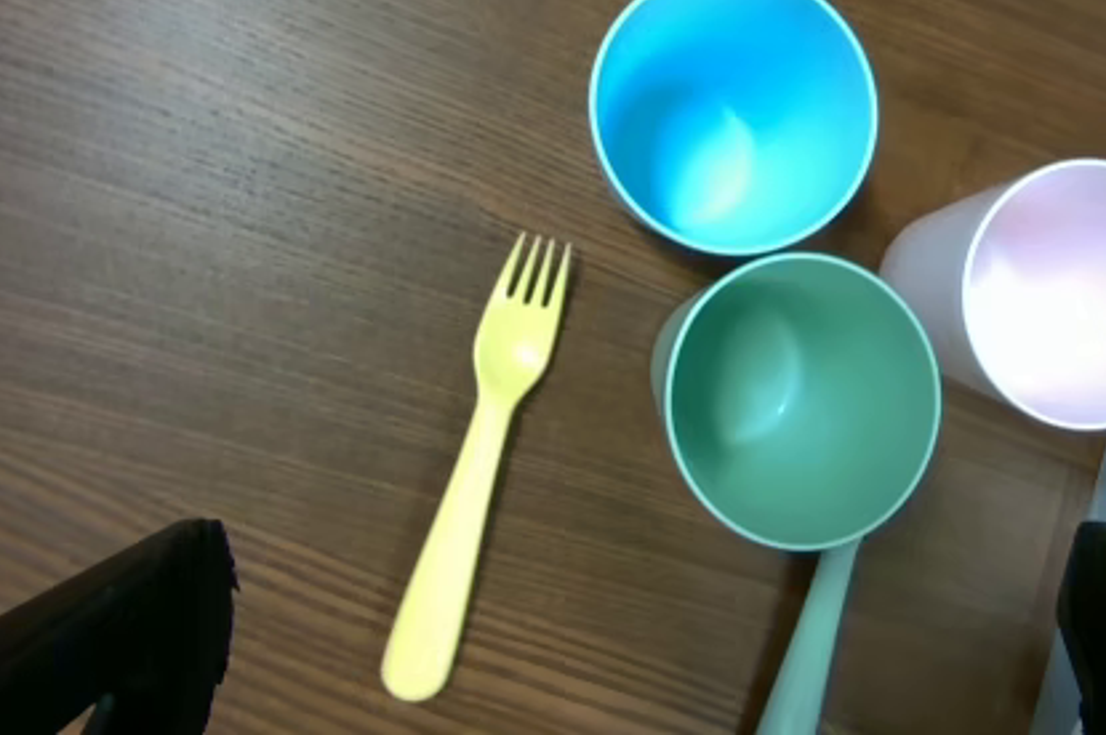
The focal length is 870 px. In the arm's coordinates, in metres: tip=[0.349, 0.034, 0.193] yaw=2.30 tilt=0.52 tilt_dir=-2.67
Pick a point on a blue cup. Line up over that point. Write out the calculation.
Blue cup: at (731, 73)
Where the gripper would land: (563, 379)
Gap right in the image: about 0.054 m
Gap up in the image: about 0.104 m
Image right, in the arm's axes = (cos(yaw), sin(yaw)) = (cos(2.30), sin(2.30)) = (-0.666, 0.746)
Image up, in the arm's axes = (-sin(yaw), cos(yaw)) = (-0.746, -0.666)
Move = gap right * image right + gap up * image up = 0.054 * (-0.666, 0.746) + 0.104 * (-0.746, -0.666) = (-0.114, -0.029) m
Goal = tip + move = (0.349, 0.034) + (-0.114, -0.029) = (0.235, 0.005) m
Distance to move = sqrt((-0.114)^2 + (-0.029)^2) = 0.118 m
Lined up before moving (within 0.02 m)? 0.118 >= 0.02, so no
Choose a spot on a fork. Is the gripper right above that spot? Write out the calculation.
Fork: at (523, 312)
Where the gripper would land: (563, 379)
Gap right in the image: about -0.014 m
Gap up in the image: about 0.023 m
Image right, in the arm's axes = (cos(yaw), sin(yaw)) = (cos(2.30), sin(2.30)) = (-0.666, 0.746)
Image up, in the arm's axes = (-sin(yaw), cos(yaw)) = (-0.746, -0.666)
Move = gap right * image right + gap up * image up = -0.014 * (-0.666, 0.746) + 0.023 * (-0.746, -0.666) = (-0.008, -0.026) m
Goal = tip + move = (0.349, 0.034) + (-0.008, -0.026) = (0.341, 0.008) m
Distance to move = sqrt((-0.008)^2 + (-0.026)^2) = 0.027 m
Lined up (within 0.02 m)? 0.027 >= 0.02, so no
